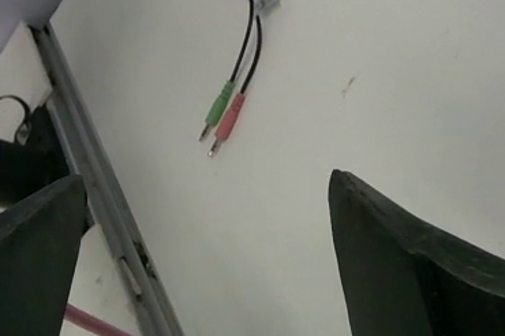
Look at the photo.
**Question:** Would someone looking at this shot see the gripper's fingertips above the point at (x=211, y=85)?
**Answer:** No.

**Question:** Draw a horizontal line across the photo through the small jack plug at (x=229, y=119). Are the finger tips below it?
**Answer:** Yes.

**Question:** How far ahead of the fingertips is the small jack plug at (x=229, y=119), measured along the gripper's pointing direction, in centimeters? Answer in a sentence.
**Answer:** Counting only the direction the gripper points, the small jack plug at (x=229, y=119) is ahead of the jaw tips by 15.8 cm.

